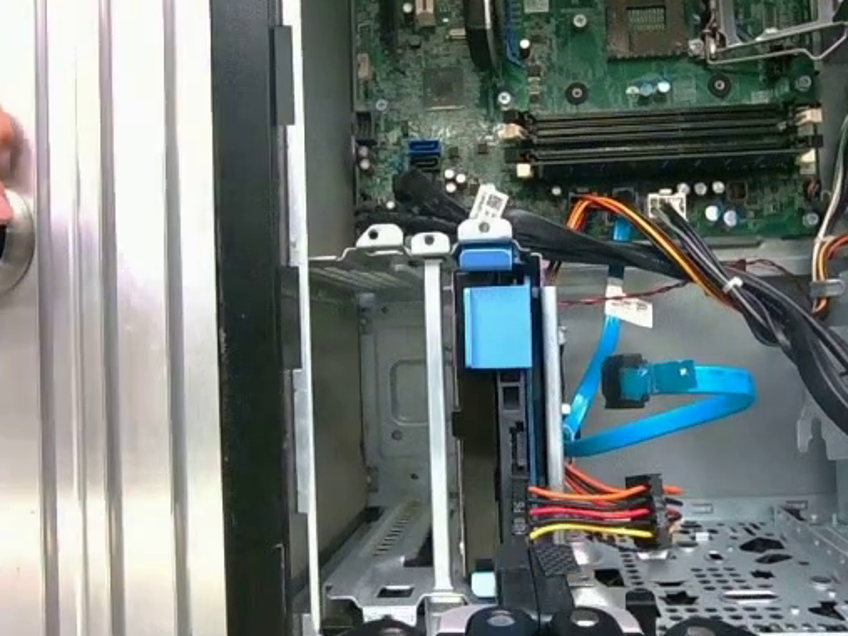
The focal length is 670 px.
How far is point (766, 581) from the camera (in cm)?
26.4
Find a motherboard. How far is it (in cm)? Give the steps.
Position in the image: (531, 61)
Edge pixels: (355, 74), (815, 74)
Size in pixels = 815 - 355 = 460 px
Real size ~ 24.2 cm
Depth = focal length * real size / size in pixels = 670 * 24.2 / 460 = 35.2 cm
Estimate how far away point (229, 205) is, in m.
0.201
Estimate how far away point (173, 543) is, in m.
0.380
